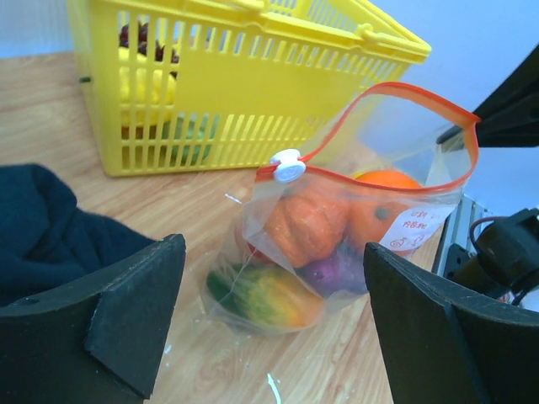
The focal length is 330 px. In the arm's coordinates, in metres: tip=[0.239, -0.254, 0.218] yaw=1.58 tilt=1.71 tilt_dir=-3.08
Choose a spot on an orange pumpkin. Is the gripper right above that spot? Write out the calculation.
Orange pumpkin: at (306, 225)
Where the gripper would land: (199, 396)
Offset right in the image ≈ 0.031 m
Offset up in the image ≈ 0.055 m
Image right, in the arm's axes = (cos(yaw), sin(yaw)) = (cos(1.58), sin(1.58)) = (-0.009, 1.000)
Image up, in the arm's axes = (-sin(yaw), cos(yaw)) = (-1.000, -0.009)
Move = offset right * image right + offset up * image up = 0.031 * (-0.009, 1.000) + 0.055 * (-1.000, -0.009) = (-0.055, 0.031) m
Goal = tip + move = (0.239, -0.254) + (-0.055, 0.031) = (0.184, -0.223) m
Length of the move = sqrt((-0.055)^2 + 0.031^2) = 0.063 m
Lined up (within 0.02 m)? 0.063 >= 0.02, so no
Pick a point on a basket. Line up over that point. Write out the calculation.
Basket: at (263, 71)
Where the gripper would land: (199, 396)
Offset right in the image ≈ -0.014 m (measured in the arm's xy plane; from this camera angle, the point appears right of the landing spot)
Offset up in the image ≈ 0.270 m
Image right, in the arm's axes = (cos(yaw), sin(yaw)) = (cos(1.58), sin(1.58)) = (-0.009, 1.000)
Image up, in the arm's axes = (-sin(yaw), cos(yaw)) = (-1.000, -0.009)
Move = offset right * image right + offset up * image up = -0.014 * (-0.009, 1.000) + 0.270 * (-1.000, -0.009) = (-0.270, -0.016) m
Goal = tip + move = (0.239, -0.254) + (-0.270, -0.016) = (-0.031, -0.270) m
Length of the move = sqrt((-0.270)^2 + (-0.016)^2) = 0.270 m
Lined up before moving (within 0.02 m)? 0.270 >= 0.02, so no
